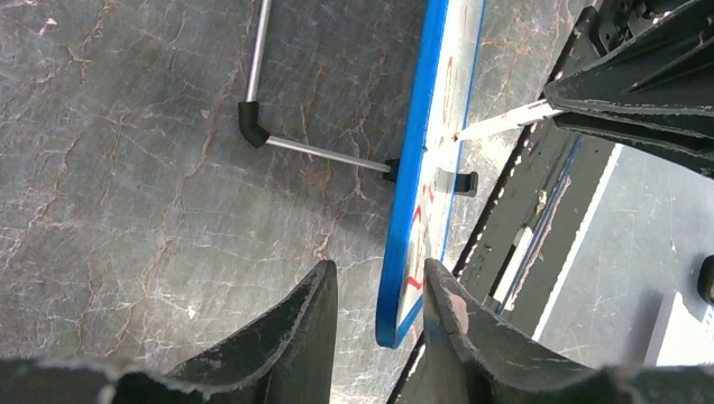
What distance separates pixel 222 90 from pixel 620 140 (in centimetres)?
20.2

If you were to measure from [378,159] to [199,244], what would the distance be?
12.4 cm

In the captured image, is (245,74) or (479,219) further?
(479,219)

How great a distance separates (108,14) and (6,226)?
0.105m

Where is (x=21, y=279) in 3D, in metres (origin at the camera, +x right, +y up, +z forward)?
(-0.148, -0.035, 0.222)

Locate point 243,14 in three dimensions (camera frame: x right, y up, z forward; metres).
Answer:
(-0.060, 0.100, 0.264)

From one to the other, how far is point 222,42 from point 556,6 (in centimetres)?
29.4

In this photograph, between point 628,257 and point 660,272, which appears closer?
point 628,257

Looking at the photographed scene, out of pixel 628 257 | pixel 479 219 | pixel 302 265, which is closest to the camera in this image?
pixel 302 265

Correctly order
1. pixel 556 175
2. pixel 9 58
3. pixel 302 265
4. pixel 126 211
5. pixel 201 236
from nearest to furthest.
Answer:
pixel 9 58, pixel 126 211, pixel 201 236, pixel 302 265, pixel 556 175

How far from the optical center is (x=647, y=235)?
0.528m

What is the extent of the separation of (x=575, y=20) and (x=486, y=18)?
0.384 feet

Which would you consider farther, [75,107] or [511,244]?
[511,244]

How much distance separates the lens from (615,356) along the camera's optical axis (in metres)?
0.513

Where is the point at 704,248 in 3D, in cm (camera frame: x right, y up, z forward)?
(46.8, -6.3, 62.1)

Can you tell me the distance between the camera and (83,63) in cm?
22.7

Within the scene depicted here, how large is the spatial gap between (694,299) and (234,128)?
645 mm

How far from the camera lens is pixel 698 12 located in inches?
7.99

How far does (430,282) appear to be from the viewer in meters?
0.120

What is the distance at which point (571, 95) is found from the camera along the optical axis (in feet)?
0.738

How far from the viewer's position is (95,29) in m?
0.228

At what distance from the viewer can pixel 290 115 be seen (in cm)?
28.3

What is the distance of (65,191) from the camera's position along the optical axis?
22.8 cm
